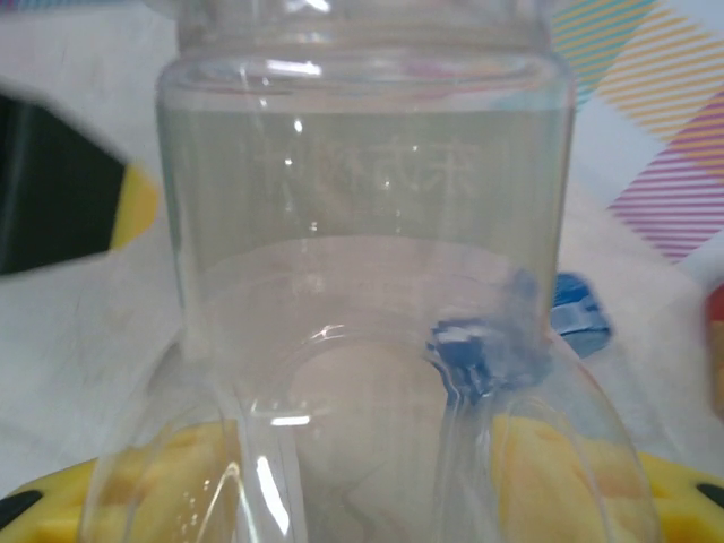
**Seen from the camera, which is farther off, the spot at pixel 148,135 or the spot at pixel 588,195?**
the spot at pixel 588,195

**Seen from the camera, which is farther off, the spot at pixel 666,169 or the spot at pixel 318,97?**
the spot at pixel 666,169

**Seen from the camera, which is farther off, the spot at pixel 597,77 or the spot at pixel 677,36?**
the spot at pixel 597,77

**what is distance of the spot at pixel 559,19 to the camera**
44 cm

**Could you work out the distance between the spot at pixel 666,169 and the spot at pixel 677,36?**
11 cm

